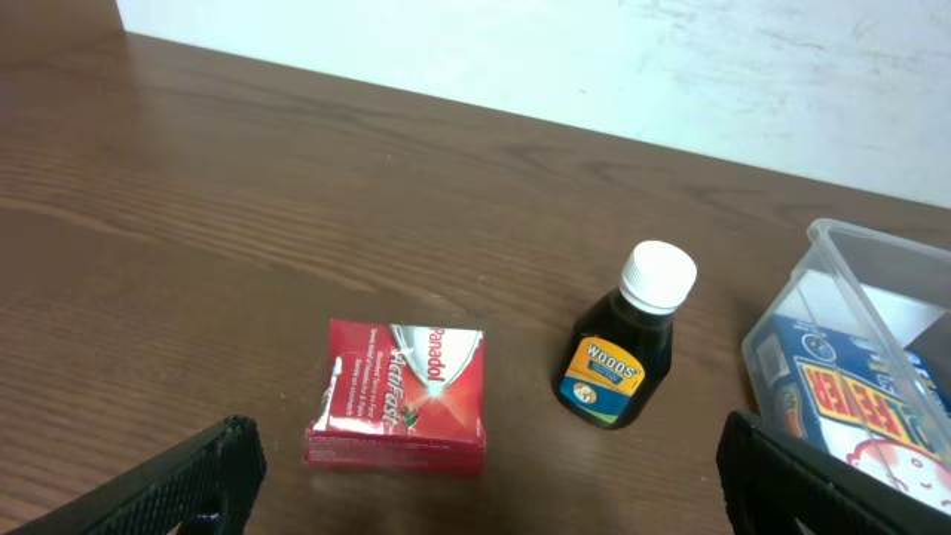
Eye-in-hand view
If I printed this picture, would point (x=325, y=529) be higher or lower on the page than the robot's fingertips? Point (x=325, y=529) is lower in the picture.
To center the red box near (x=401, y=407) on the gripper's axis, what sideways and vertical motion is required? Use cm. To center the red box near (x=401, y=407) on the tool axis, the gripper moves 3.7 cm left and 9.0 cm down.
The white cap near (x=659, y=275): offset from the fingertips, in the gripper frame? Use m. Move the gripper 0.080 m right, 0.025 m down and 0.120 m forward.
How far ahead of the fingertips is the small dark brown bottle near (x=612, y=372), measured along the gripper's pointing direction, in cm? Roughly 12.8 cm.
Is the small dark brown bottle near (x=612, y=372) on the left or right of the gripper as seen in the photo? Right, that's it.
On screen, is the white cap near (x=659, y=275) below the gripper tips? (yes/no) No.
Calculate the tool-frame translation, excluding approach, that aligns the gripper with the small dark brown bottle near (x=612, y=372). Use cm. You'd move 6.9 cm right and 8.4 cm down.
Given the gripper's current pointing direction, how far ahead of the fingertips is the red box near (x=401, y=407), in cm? 10.9 cm in the pointing direction.
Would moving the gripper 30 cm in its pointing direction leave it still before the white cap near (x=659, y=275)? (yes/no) no
